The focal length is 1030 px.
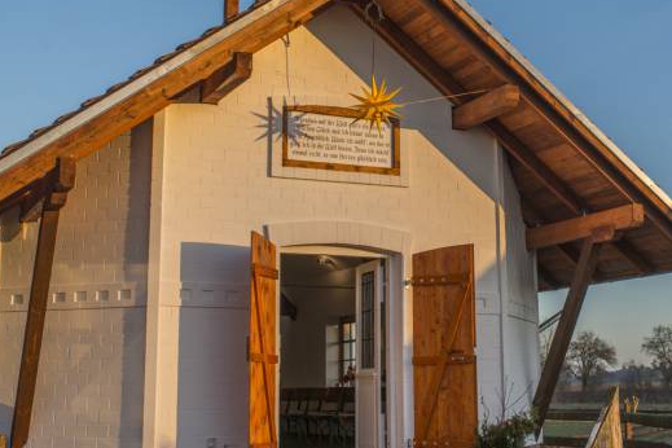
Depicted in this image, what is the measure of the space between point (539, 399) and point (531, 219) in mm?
2432

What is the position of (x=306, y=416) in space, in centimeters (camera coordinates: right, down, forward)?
(-43, 282, 1541)

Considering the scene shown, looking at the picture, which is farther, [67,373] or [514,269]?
[514,269]

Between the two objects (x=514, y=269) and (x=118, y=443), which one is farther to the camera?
(x=514, y=269)

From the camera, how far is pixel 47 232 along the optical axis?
9.31 metres

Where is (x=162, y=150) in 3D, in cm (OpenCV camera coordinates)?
(-170, -72, 1017)

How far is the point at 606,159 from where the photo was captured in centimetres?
1072

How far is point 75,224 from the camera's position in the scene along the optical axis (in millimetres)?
10271

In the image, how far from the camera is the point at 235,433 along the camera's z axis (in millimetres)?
10043

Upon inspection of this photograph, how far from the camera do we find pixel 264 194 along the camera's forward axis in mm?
10571

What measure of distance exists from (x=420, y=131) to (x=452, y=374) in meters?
2.76

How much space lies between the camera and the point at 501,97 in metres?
10.7

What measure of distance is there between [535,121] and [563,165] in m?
0.66

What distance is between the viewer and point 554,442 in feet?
47.5

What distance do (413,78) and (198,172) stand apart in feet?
9.16

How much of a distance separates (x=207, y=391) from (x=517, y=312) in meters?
3.82

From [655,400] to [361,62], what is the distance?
29.6 meters

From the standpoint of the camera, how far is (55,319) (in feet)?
33.3

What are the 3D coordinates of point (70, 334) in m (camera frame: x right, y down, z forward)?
(-2.53, 1.05, 10.08)

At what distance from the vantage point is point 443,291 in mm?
10517
